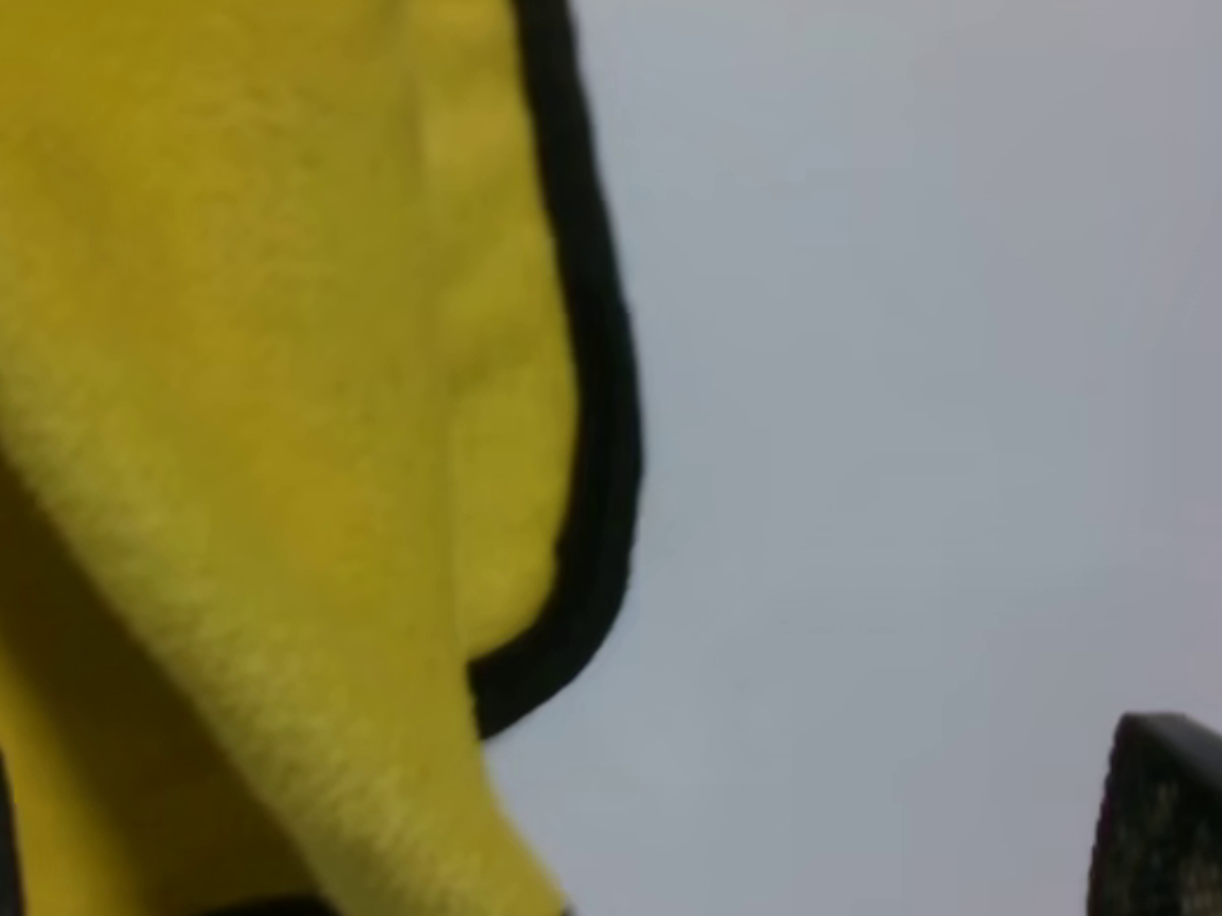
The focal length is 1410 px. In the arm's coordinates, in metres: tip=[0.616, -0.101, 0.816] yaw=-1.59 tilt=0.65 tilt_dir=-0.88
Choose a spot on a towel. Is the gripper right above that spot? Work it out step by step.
Towel: at (198, 429)
Spot straight below the gripper: (507, 819)
Offset right in the image ≈ -0.021 m
Offset up in the image ≈ 0.036 m
Image right, in the arm's axes = (cos(yaw), sin(yaw)) = (cos(-1.59), sin(-1.59)) = (-0.019, -1.000)
Image up, in the arm's axes = (-sin(yaw), cos(yaw)) = (1.000, -0.019)
Move = offset right × image right + offset up × image up = -0.021 × (-0.019, -1.000) + 0.036 × (1.000, -0.019) = (0.036, 0.020) m
New position = tip + move = (0.616, -0.101) + (0.036, 0.020) = (0.652, -0.081) m
Length of the move = √(0.036² + 0.020²) = 0.041 m
Lined up (within 0.02 m)? 0.041 ≥ 0.02, so no
